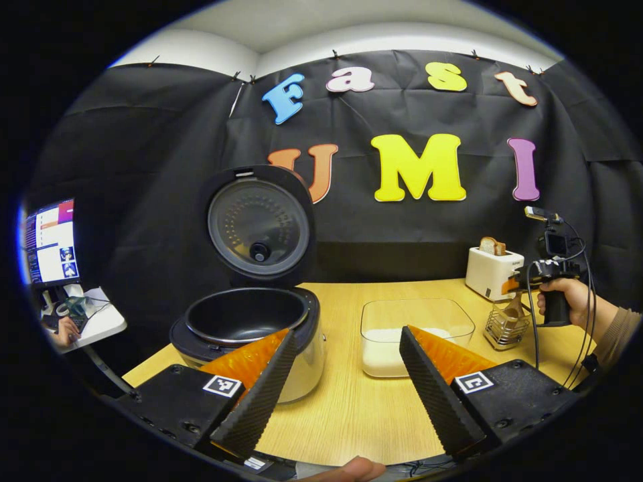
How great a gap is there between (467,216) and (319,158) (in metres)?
0.63

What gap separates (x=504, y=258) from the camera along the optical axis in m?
0.42

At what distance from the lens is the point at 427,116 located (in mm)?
609

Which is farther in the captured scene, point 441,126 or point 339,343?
point 441,126

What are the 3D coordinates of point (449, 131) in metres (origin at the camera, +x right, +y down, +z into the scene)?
(0.450, -0.466, 0.584)

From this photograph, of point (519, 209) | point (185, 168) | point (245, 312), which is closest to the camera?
point (245, 312)

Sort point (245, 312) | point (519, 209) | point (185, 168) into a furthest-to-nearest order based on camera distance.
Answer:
point (185, 168), point (519, 209), point (245, 312)

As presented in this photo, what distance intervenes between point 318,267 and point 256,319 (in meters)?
0.49

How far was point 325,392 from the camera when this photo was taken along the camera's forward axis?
0.816ft

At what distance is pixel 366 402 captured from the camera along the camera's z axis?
0.714ft

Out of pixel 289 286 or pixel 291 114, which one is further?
pixel 291 114

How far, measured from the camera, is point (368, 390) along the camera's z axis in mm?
243

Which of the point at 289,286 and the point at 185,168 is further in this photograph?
the point at 185,168

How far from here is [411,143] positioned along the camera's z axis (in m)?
0.66

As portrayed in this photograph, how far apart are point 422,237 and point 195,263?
951 mm

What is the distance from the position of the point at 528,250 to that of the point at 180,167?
1.51 m

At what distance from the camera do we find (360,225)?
76.7 cm

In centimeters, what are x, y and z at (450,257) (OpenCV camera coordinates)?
(46.5, 6.7, 67.2)

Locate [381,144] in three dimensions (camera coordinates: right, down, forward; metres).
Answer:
(0.213, -0.414, 0.702)

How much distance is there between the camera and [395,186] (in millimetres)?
706

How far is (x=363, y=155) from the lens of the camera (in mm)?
745

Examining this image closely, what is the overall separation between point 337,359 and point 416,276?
524 mm

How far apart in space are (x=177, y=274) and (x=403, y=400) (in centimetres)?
94.7
